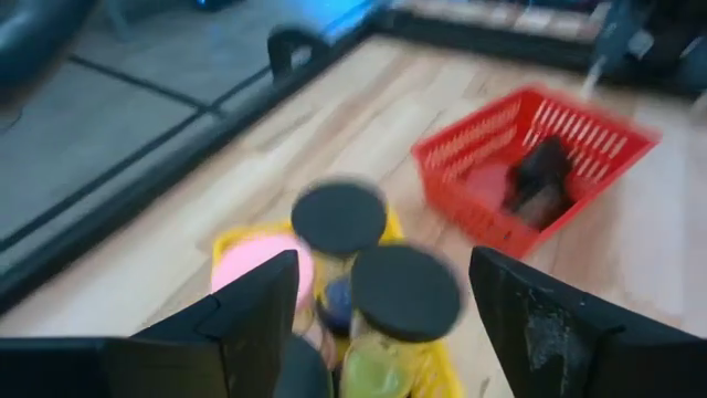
Someone wants to drag the black lid @ (x=405, y=294) to the pink lid @ (x=259, y=248). Do they drag it right or left in the picture?
left

The red basket @ (x=494, y=136) is the goal; which way does the black lid @ (x=405, y=294) move relative to the camera: farther or closer?
farther

which way sideways does the red basket @ (x=494, y=136) need to go in the picture to line up with the gripper?
left

Quick check: if the gripper pushes 7 cm straight ahead, do the fingertips go beyond the pink lid @ (x=259, y=248)?
yes

